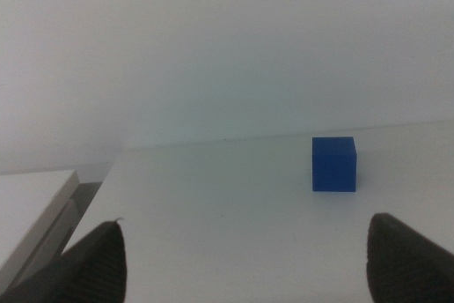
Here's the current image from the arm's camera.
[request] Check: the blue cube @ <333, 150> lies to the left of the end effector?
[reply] no
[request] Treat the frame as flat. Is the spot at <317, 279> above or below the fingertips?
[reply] below
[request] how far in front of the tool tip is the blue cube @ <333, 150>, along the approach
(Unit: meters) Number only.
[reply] 0.340
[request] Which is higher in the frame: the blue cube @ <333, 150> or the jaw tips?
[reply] the blue cube @ <333, 150>
